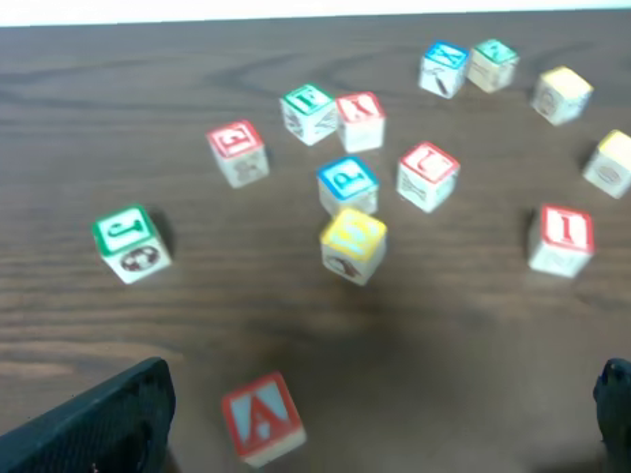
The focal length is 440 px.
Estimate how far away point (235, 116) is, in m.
0.368
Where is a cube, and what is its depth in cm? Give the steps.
Position in the image: (135, 255)
Edges: (113, 212), (145, 276)
Apparent span = sqrt((145 - 113)^2 + (276 - 212)^2) = 72 px
True span: about 4.3 cm
Distance = focal length * true span / apparent span = 440 * 4.3 / 72 = 26.3 cm
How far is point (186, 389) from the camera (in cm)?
24.0
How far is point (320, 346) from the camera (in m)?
0.257
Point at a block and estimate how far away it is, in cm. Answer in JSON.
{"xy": [265, 425], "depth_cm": 20.3}
